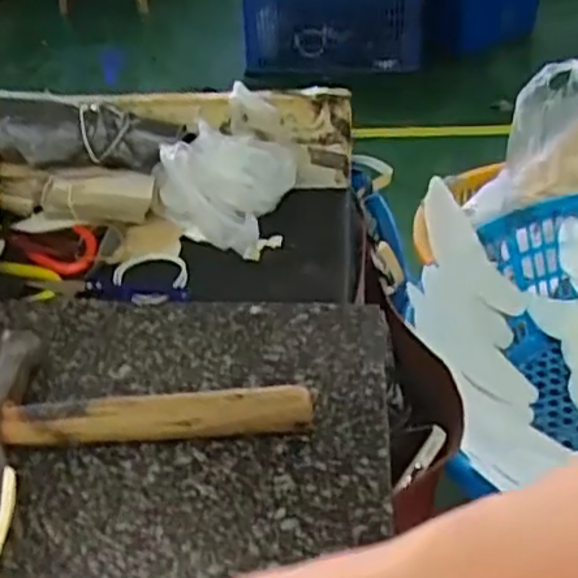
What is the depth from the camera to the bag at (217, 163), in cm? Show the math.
Opposite edges: (261, 96), (193, 239)
True size across the view ≈ 12.2 cm
Size in pixels = √((261 − 193)² + (239 − 96)²) = 158 px
Focal length ≈ 790 px
Depth = focal length × true size ÷ size in pixels = 790 × 12.2 ÷ 158 = 61.0 cm
